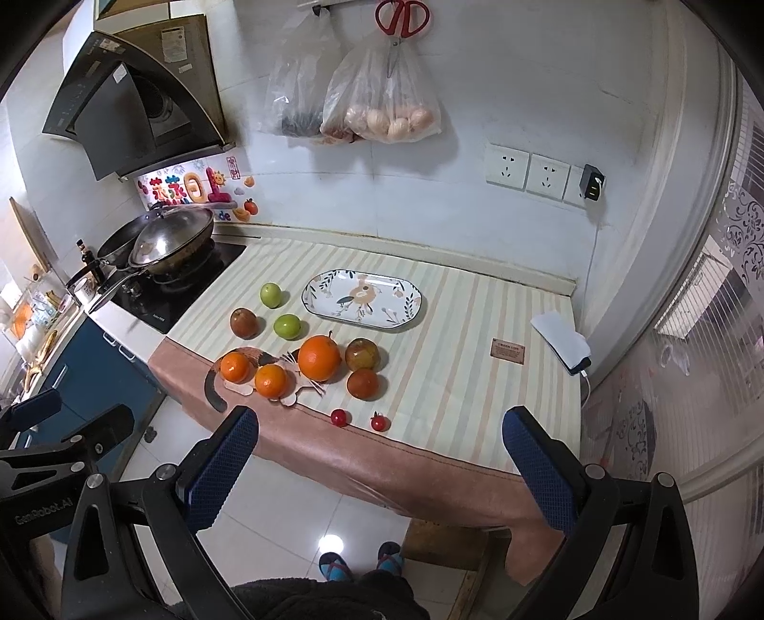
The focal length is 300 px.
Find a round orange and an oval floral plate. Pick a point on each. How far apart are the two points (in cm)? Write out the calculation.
Round orange: pixel (319, 358), depth ≈ 52.0 cm
Oval floral plate: pixel (370, 300), depth ≈ 68.9 cm
Difference across the image ≈ 14.5 cm
Depth difference = 68.9 − 52.0 = 16.9 cm
Total distance = √(difference across the image² + depth difference²) = √(14.5² + 16.9²) = 22.3 cm
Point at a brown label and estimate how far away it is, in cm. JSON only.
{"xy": [510, 352], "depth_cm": 57.9}
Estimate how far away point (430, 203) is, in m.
0.67
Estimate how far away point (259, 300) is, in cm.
72.3
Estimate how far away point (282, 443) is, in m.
0.48
